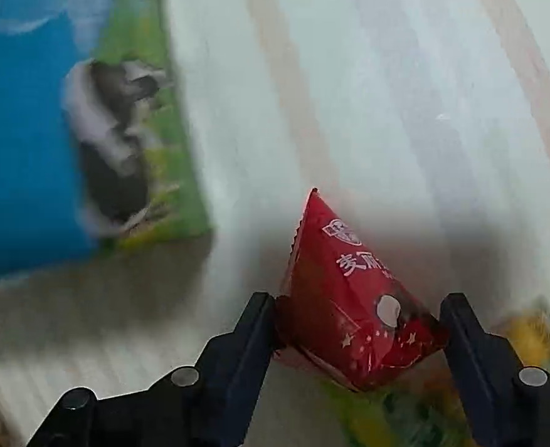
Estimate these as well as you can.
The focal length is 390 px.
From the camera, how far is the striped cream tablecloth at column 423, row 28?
112 mm.

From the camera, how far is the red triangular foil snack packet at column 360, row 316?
81 mm.

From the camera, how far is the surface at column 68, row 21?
87 mm.

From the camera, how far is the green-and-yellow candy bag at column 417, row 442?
97 mm.

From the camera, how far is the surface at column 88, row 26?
94 mm.

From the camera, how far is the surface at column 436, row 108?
113 mm.

